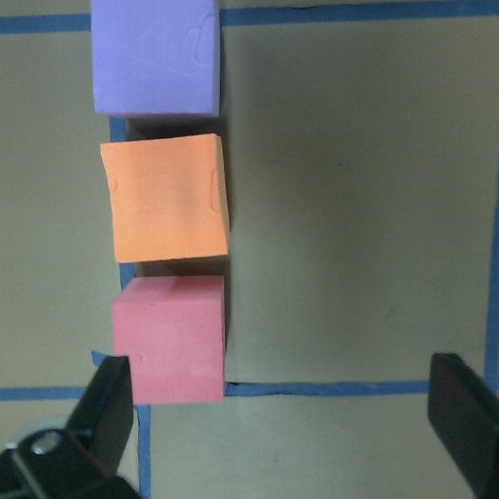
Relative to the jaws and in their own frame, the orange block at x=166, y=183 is 5.4 cm left, 4.8 cm up and 10.6 cm forward.
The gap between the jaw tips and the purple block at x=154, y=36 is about 16.5 cm.
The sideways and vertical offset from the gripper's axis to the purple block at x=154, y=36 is 5.6 cm left and 11.8 cm up.
